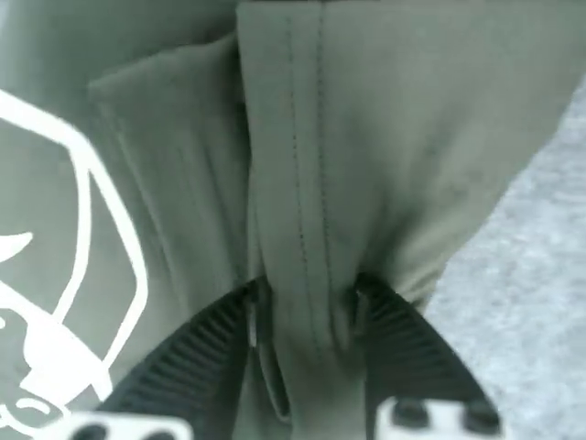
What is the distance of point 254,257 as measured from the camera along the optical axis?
0.404ft

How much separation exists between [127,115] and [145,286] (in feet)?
0.169

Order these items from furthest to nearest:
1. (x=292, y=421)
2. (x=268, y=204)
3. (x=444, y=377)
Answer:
(x=292, y=421) → (x=268, y=204) → (x=444, y=377)

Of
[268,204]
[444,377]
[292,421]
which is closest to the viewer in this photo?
[444,377]

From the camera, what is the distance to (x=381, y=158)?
10.9 centimetres

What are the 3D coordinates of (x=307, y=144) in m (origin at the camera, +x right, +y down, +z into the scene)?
(0.004, -0.020, 0.106)

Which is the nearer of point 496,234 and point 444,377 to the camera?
point 444,377

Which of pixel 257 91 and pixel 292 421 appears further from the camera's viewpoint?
pixel 292 421

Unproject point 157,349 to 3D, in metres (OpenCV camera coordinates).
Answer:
(-0.031, 0.030, 0.095)

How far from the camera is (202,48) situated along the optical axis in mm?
105

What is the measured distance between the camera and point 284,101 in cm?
10.3

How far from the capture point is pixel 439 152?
0.109m

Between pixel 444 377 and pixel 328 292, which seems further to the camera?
pixel 328 292

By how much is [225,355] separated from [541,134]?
0.097m

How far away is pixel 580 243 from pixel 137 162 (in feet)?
0.434

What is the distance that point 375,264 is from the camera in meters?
0.121

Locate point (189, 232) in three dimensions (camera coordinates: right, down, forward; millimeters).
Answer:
(-30, 3, 122)

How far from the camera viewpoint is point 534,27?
0.097m

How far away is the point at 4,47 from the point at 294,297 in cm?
10.3

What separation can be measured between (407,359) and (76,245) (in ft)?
0.324

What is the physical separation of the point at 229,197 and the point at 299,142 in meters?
0.027

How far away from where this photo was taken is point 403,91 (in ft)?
0.339

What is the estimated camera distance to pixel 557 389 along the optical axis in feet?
0.466
